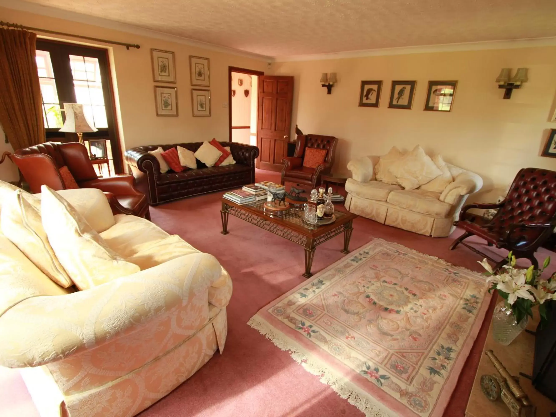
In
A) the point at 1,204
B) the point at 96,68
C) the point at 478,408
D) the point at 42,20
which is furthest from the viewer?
the point at 96,68

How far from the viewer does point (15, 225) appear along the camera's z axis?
1384 mm

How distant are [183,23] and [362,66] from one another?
10.00 feet

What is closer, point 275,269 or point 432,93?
point 275,269

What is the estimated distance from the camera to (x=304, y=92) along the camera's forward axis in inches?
232

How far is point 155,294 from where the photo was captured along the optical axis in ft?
3.82

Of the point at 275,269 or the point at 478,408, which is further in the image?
the point at 275,269

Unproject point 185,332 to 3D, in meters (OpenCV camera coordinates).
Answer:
(-0.47, 0.63, 1.42)

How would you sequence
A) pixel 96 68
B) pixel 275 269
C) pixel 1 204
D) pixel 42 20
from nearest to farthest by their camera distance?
pixel 1 204
pixel 275 269
pixel 42 20
pixel 96 68

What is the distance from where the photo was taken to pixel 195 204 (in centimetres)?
429

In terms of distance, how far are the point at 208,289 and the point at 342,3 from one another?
2.89 m

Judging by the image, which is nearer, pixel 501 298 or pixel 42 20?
pixel 501 298

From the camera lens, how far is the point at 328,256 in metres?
2.94

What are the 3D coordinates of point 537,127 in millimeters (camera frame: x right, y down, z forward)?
(3447, -1068, 3579)

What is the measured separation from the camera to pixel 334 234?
2753 millimetres

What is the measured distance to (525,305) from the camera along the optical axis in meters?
1.44

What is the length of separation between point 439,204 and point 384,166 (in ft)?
3.87

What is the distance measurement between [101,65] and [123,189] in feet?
8.00

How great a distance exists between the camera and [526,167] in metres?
3.45

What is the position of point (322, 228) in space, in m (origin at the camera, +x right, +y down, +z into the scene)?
(0.41, 0.18, 2.55)

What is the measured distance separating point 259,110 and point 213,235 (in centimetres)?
402

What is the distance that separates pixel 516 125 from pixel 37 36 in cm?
636

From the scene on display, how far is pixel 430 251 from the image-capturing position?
3130 mm
